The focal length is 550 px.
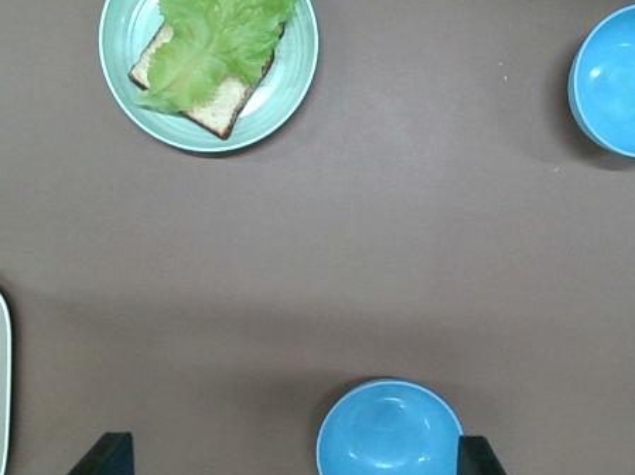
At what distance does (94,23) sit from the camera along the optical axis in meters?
0.517

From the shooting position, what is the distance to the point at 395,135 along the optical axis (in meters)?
0.520

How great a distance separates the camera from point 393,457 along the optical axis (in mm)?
537

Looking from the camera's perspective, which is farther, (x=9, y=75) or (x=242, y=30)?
(x=9, y=75)

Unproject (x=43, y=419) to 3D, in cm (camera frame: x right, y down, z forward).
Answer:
(-27.1, 18.0, 54.6)

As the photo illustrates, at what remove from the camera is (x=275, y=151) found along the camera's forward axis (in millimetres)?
523

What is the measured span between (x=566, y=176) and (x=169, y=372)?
431mm

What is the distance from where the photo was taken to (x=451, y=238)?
1.726 feet

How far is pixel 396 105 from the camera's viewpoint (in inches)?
20.38

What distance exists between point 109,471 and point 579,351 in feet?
1.662

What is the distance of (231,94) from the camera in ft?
1.642

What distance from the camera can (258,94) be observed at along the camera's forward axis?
1.679ft

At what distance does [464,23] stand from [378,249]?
228mm

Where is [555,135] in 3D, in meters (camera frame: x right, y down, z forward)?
(0.228, -0.098, 0.517)

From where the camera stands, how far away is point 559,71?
513 mm

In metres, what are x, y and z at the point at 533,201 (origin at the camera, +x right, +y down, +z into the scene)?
(0.209, -0.035, 0.522)

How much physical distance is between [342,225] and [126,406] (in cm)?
27.8

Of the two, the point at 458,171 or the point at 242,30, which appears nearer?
the point at 242,30

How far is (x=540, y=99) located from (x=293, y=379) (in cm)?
36.0

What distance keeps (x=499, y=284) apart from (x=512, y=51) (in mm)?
223
